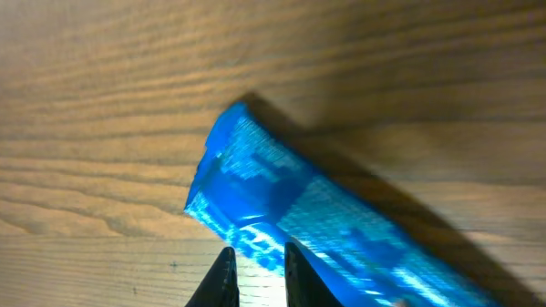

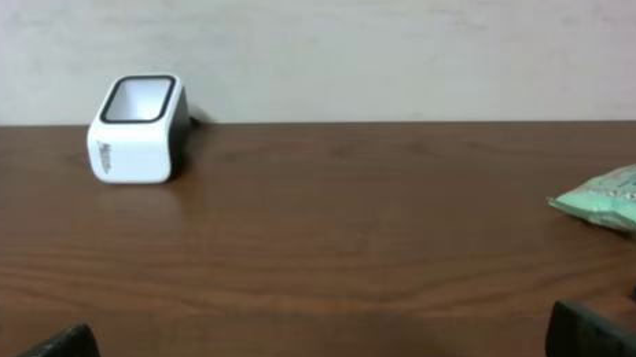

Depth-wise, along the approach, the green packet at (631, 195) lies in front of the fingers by 26.3 cm.
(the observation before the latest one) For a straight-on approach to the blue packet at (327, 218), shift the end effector 3.0 cm right and 0.3 cm up.
